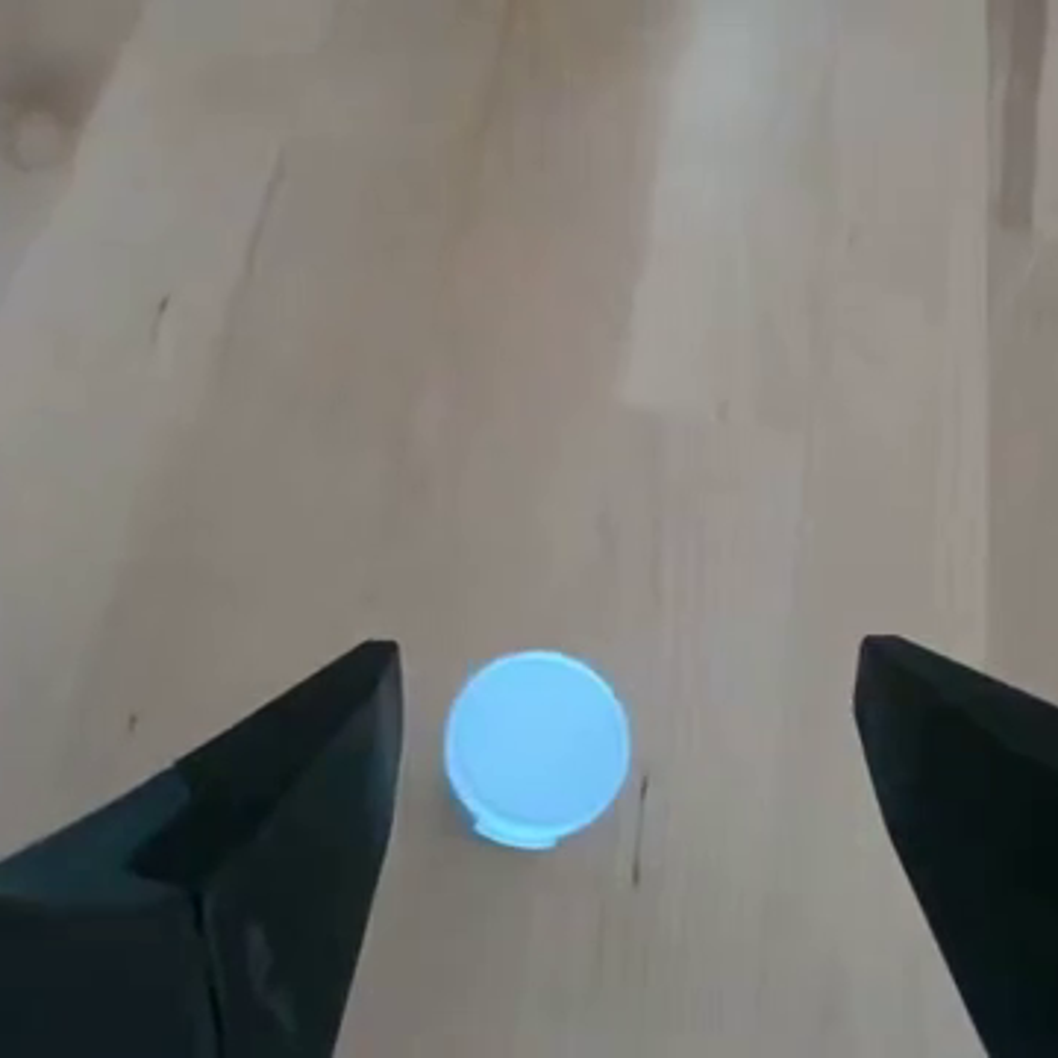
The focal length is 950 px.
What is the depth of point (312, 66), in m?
0.256
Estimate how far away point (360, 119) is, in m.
0.252
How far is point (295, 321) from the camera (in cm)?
22.7
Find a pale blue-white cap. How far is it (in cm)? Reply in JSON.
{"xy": [539, 745], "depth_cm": 13.5}
